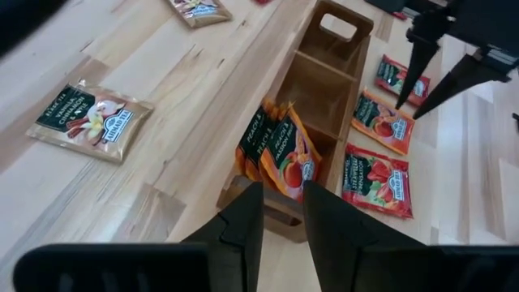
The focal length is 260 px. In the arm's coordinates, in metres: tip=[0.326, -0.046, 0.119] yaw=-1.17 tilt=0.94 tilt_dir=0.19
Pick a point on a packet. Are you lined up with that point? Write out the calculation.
Packet: at (375, 182)
Where the gripper would land if it went straight down: (231, 250)
Gap right in the image: about 0.141 m
Gap up in the image: about 0.069 m
Image right, in the arm's axes = (cos(yaw), sin(yaw)) = (cos(-1.17), sin(-1.17)) = (0.390, -0.921)
Image up, in the arm's axes = (-sin(yaw), cos(yaw)) = (0.921, 0.390)
Move = gap right * image right + gap up * image up = 0.141 * (0.390, -0.921) + 0.069 * (0.921, 0.390) = (0.119, -0.103) m
Target = tip + move = (0.326, -0.046) + (0.119, -0.103) = (0.445, -0.149) m
Length of the move = sqrt(0.119^2 + (-0.103)^2) = 0.157 m
Lined up (within 0.02 m)? 0.157 >= 0.02, so no
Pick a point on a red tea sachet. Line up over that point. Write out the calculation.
Red tea sachet: at (392, 73)
Where the gripper would land if it went straight down: (231, 250)
Gap right in the image: about 0.201 m
Gap up in the image: about 0.233 m
Image right, in the arm's axes = (cos(yaw), sin(yaw)) = (cos(-1.17), sin(-1.17)) = (0.390, -0.921)
Image up, in the arm's axes = (-sin(yaw), cos(yaw)) = (0.921, 0.390)
Move = gap right * image right + gap up * image up = 0.201 * (0.390, -0.921) + 0.233 * (0.921, 0.390) = (0.293, -0.094) m
Target = tip + move = (0.326, -0.046) + (0.293, -0.094) = (0.619, -0.140) m
Length of the move = sqrt(0.293^2 + (-0.094)^2) = 0.308 m
Lined up before the move (within 0.02 m)? 0.308 >= 0.02, so no
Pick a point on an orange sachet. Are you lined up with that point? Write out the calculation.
Orange sachet: at (379, 121)
Where the gripper would land if it went straight down: (231, 250)
Gap right in the image: about 0.164 m
Gap up in the image: about 0.150 m
Image right, in the arm's axes = (cos(yaw), sin(yaw)) = (cos(-1.17), sin(-1.17)) = (0.390, -0.921)
Image up, in the arm's axes = (-sin(yaw), cos(yaw)) = (0.921, 0.390)
Move = gap right * image right + gap up * image up = 0.164 * (0.390, -0.921) + 0.150 * (0.921, 0.390) = (0.202, -0.093) m
Target = tip + move = (0.326, -0.046) + (0.202, -0.093) = (0.528, -0.139) m
Length of the move = sqrt(0.202^2 + (-0.093)^2) = 0.222 m
Lined up (within 0.02 m)? 0.222 >= 0.02, so no
